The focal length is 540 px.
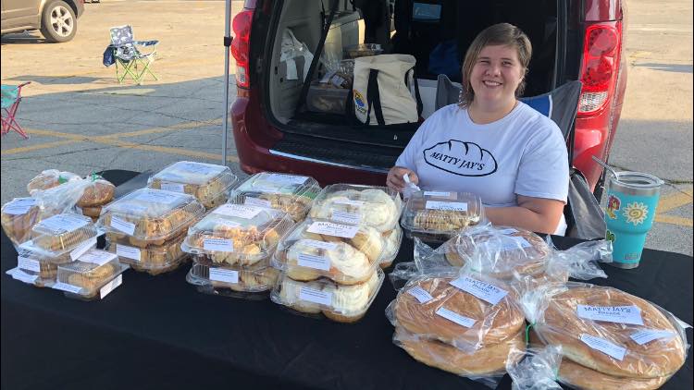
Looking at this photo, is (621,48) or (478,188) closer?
(478,188)

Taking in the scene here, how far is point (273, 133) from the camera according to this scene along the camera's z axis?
10.1 ft

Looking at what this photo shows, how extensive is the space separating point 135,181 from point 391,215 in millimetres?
1061

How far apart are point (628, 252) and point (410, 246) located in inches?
22.9

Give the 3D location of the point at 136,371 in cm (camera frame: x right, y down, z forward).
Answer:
(-48, 40, 122)

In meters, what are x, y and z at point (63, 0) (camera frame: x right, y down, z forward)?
(-2.28, -1.57, 4.32)

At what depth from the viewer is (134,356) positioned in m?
1.22

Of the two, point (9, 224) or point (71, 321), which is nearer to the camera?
point (71, 321)

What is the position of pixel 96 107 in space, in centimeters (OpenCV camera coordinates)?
(-316, -110, 676)

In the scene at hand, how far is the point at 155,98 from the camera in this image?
288 inches

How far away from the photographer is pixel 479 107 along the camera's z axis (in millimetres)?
2102

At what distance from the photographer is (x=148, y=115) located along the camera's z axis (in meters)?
6.48

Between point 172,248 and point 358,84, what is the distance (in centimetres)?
210

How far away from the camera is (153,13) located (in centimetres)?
486

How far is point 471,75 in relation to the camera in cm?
212

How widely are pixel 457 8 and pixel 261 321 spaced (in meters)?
3.15

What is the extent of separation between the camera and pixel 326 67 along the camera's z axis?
3957mm

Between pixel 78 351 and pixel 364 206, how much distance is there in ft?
2.57

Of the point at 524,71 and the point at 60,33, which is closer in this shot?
the point at 524,71

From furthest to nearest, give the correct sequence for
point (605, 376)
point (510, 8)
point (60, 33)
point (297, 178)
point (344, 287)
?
point (60, 33) → point (510, 8) → point (297, 178) → point (344, 287) → point (605, 376)

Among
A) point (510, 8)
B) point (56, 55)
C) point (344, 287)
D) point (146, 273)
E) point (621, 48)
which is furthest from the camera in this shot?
point (56, 55)

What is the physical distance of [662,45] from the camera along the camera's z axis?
1159 cm

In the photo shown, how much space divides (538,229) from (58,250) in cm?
148
